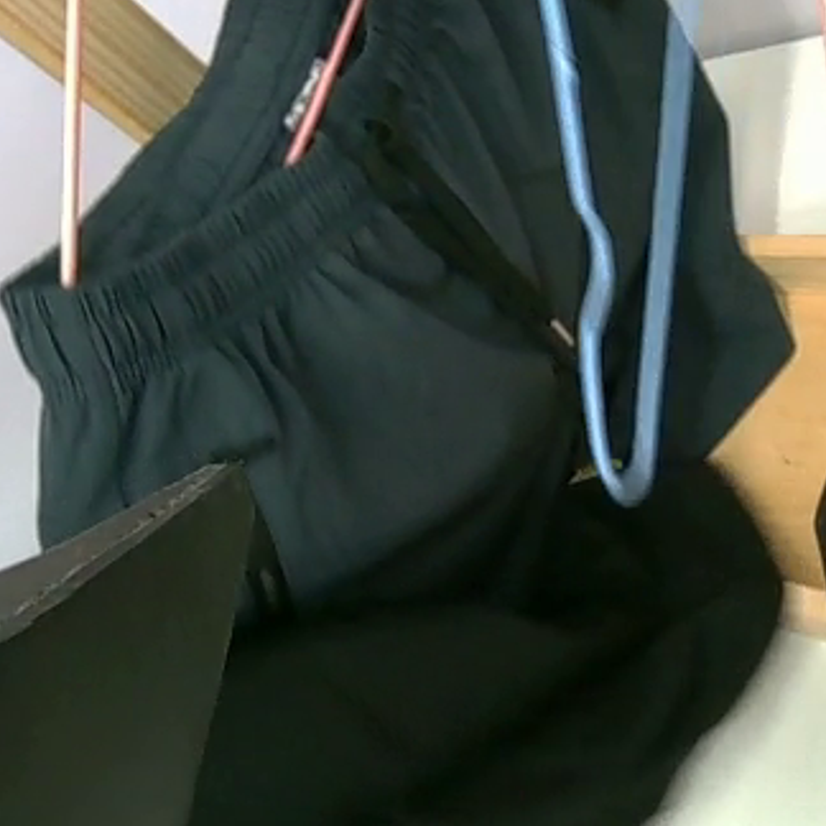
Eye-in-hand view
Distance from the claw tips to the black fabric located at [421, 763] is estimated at 32.0cm.
